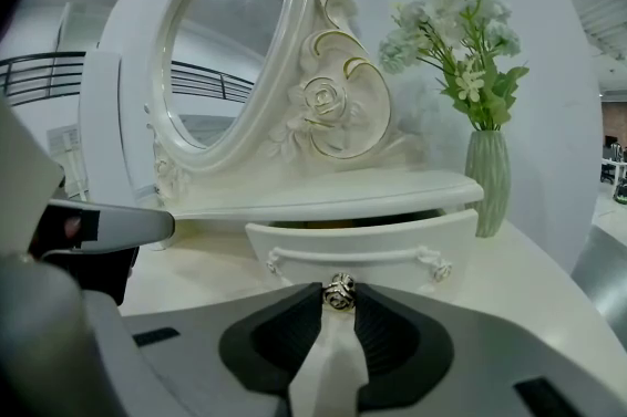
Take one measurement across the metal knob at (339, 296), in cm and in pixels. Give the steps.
Real span ≈ 2.0 cm
Opposite edges: (339, 273), (339, 310)
Span in pixels = 310 - 273 = 37 px
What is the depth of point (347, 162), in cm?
22.4
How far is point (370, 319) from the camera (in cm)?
6.3
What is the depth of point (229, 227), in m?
0.315
